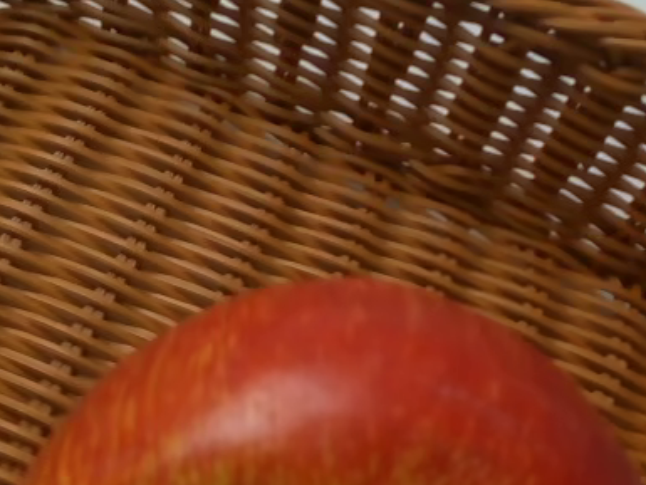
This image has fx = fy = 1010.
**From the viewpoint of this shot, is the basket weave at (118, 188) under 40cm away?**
yep

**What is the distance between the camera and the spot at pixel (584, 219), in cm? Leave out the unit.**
25.7

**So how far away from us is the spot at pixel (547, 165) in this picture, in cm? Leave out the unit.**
25.0

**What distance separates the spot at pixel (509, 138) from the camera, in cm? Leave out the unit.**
24.7

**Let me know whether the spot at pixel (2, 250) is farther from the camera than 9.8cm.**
yep

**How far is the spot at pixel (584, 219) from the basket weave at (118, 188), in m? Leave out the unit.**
0.118

